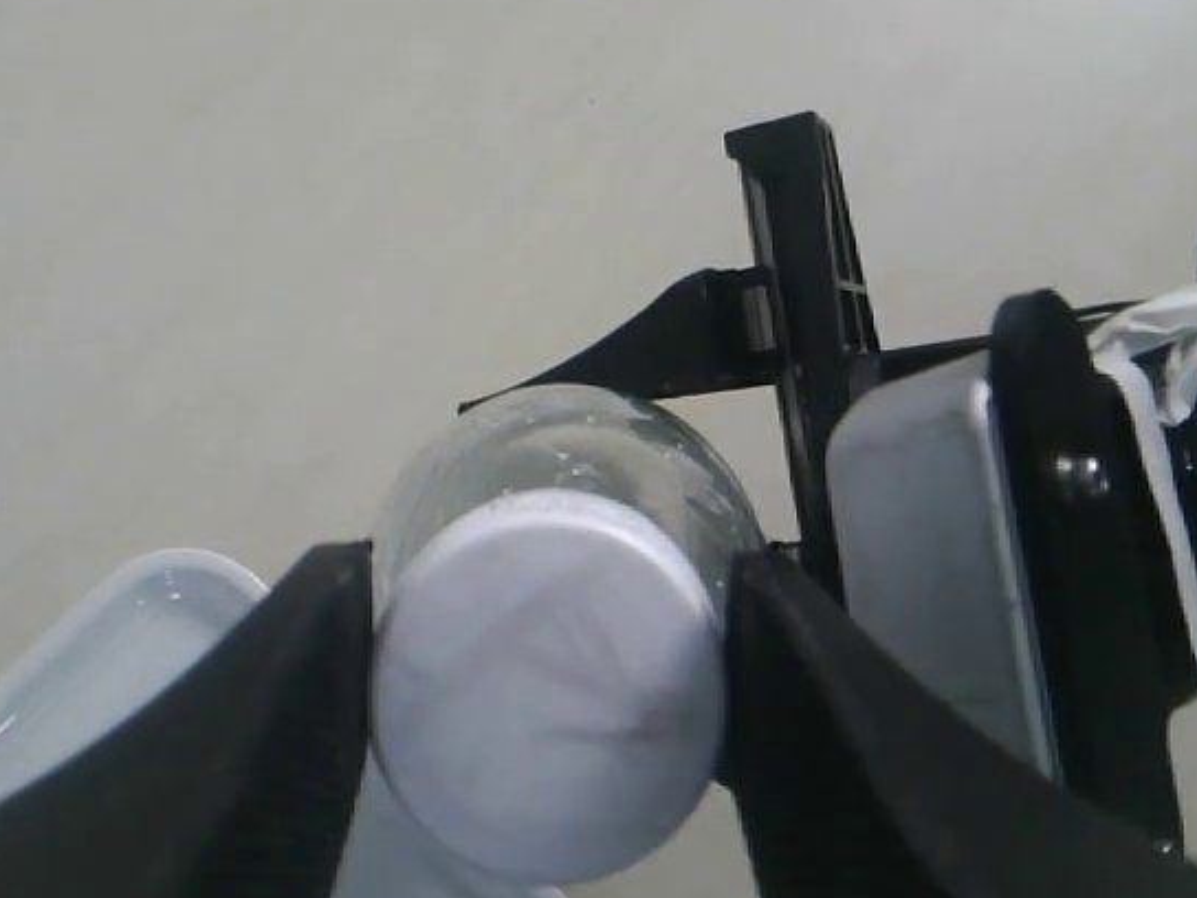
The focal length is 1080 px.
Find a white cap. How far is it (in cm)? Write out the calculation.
Pixel: (548, 685)
Endpoints: (375, 687), (722, 687)
Size in the image = 722 - 375 = 347 px
Actual size ≈ 3.2 cm
Distance from the camera = focal length * actual size / size in the image = 1080 * 3.2 / 347 = 10.0 cm
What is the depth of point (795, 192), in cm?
21.7
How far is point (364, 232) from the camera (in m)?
0.369
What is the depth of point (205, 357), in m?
0.355
